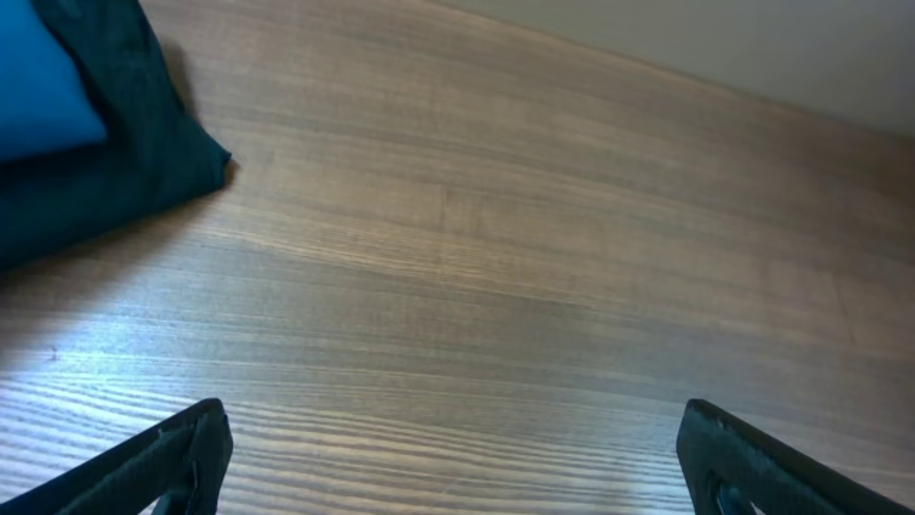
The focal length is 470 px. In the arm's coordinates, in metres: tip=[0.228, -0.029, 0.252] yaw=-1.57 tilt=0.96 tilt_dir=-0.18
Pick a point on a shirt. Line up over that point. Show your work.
Shirt: pixel (42, 72)
Where the gripper would land: (358, 478)
Offset right in the picture ≈ -0.218 m
Offset up in the picture ≈ 0.210 m
Picture right, in the arm's axes = (cos(yaw), sin(yaw)) = (cos(-1.57), sin(-1.57)) = (0.001, -1.000)
Picture up, in the arm's axes = (-sin(yaw), cos(yaw)) = (1.000, 0.001)
Move = offset right × picture right + offset up × picture up = -0.218 × (0.001, -1.000) + 0.210 × (1.000, 0.001) = (0.210, 0.218) m
New position = tip + move = (0.228, -0.029) + (0.210, 0.218) = (0.438, 0.189) m
Distance to move = √(0.210² + 0.218²) = 0.303 m
Lined up before the move (within 0.02 m)? 0.303 ≥ 0.02, so no
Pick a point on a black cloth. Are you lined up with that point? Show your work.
Black cloth: pixel (157, 150)
Where the gripper would land: (358, 478)
Offset right in the picture ≈ -0.174 m
Offset up in the picture ≈ 0.214 m
Picture right, in the arm's axes = (cos(yaw), sin(yaw)) = (cos(-1.57), sin(-1.57)) = (0.001, -1.000)
Picture up, in the arm's axes = (-sin(yaw), cos(yaw)) = (1.000, 0.001)
Move = offset right × picture right + offset up × picture up = -0.174 × (0.001, -1.000) + 0.214 × (1.000, 0.001) = (0.214, 0.174) m
New position = tip + move = (0.228, -0.029) + (0.214, 0.174) = (0.442, 0.145) m
Distance to move = √(0.214² + 0.174²) = 0.276 m
Lined up (within 0.02 m)? 0.276 ≥ 0.02, so no
